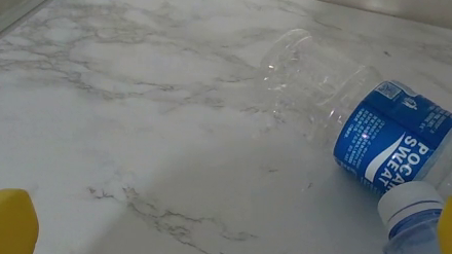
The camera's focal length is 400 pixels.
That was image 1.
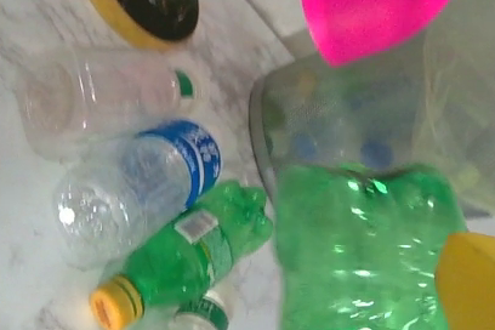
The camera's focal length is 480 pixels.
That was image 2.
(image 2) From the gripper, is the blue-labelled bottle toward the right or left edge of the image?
left
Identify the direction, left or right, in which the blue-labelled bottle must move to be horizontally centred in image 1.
left
